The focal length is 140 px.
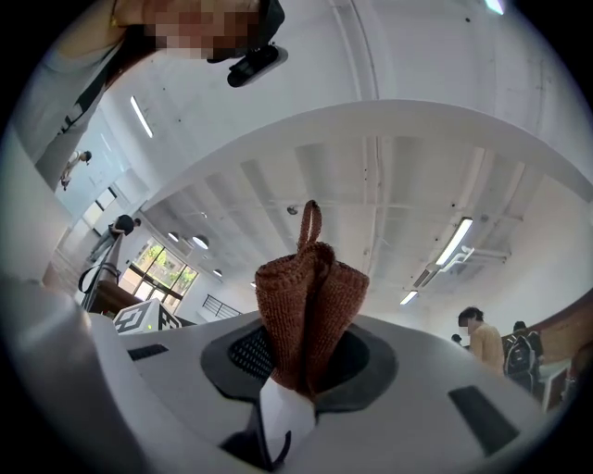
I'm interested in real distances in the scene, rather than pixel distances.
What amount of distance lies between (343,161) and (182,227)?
7.630 m

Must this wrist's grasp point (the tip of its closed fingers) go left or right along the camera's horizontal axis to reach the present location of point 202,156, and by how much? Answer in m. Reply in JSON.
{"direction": "left", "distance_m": 1.111}

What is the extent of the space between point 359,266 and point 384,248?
1.254 m

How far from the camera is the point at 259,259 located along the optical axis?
657.8cm

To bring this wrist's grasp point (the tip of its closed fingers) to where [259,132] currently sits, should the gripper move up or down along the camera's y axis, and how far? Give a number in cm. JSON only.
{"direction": "up", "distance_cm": 89.1}

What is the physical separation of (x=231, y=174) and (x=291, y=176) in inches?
65.92

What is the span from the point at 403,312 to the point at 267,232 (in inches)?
249.54

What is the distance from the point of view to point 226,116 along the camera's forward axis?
2.911 ft

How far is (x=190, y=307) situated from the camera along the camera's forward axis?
682.8cm

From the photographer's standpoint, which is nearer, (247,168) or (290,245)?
(247,168)

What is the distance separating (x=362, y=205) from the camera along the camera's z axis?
2647 mm

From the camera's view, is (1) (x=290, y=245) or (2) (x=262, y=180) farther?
(1) (x=290, y=245)

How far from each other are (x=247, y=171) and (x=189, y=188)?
2771 mm

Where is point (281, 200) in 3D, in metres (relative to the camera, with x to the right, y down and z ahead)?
(-0.456, -0.955, 3.359)

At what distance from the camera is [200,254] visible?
22.369 ft

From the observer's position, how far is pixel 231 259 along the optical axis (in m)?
7.162

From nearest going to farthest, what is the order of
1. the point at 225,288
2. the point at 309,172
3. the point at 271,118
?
the point at 271,118 < the point at 309,172 < the point at 225,288

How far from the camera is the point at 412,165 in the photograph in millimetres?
1686

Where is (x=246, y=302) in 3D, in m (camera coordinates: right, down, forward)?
(-2.881, 3.441, 7.013)

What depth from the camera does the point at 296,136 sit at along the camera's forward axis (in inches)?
34.52

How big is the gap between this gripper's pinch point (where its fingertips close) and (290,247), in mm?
4847

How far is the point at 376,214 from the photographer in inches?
105.27

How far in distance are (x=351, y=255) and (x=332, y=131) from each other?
373.5 cm

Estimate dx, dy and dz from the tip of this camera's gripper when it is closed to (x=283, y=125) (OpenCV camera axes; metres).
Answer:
(-0.106, -0.865, 0.729)

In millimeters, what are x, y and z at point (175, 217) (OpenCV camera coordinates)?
(-6113, -1093, 5539)

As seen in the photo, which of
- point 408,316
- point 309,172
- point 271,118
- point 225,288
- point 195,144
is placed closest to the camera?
point 271,118

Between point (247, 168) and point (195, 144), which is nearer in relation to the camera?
point (195, 144)
